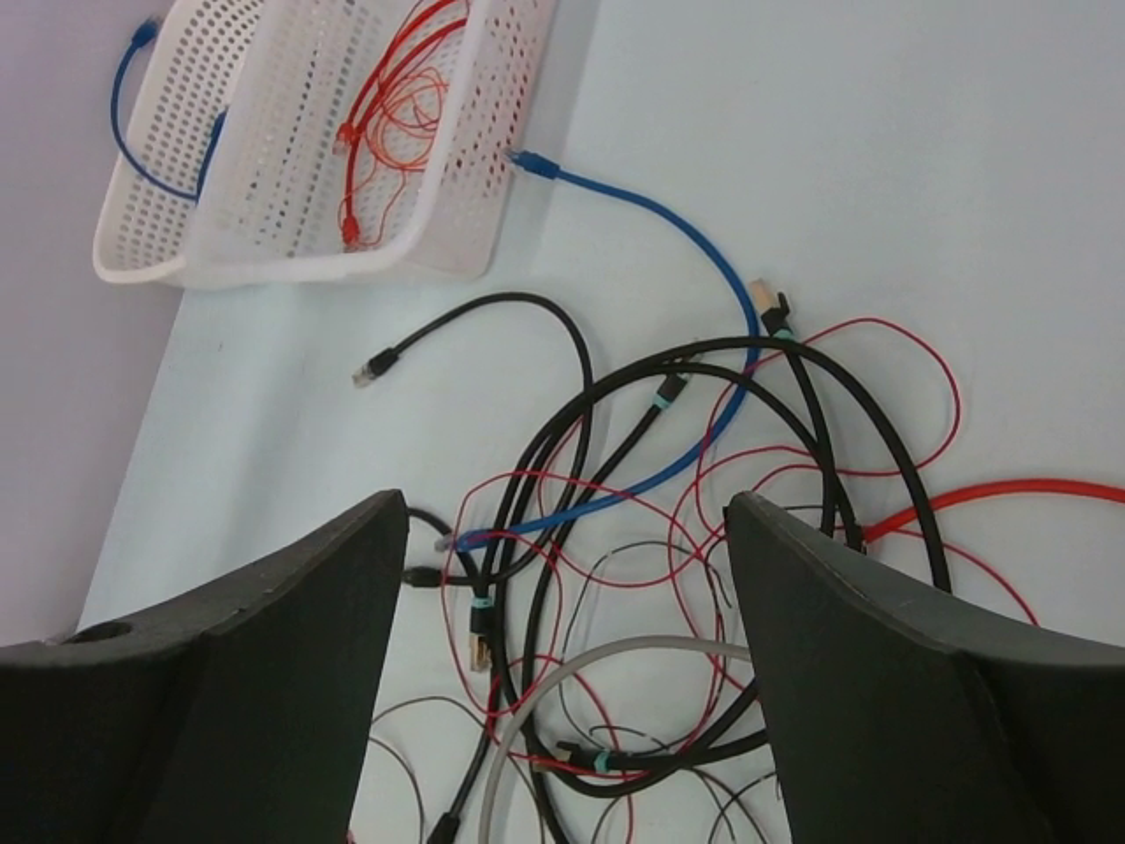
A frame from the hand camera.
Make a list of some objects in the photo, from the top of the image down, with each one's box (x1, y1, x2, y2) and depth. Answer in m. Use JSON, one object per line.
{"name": "white plastic basket", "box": [186, 0, 555, 287], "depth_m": 0.567}
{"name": "white plastic basket", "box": [93, 0, 264, 283], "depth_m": 0.743}
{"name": "blue ethernet cable", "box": [111, 18, 227, 202], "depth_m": 0.722}
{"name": "thick red cable", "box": [865, 477, 1125, 543], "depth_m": 0.286}
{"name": "gray cable", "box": [476, 637, 751, 844], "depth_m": 0.368}

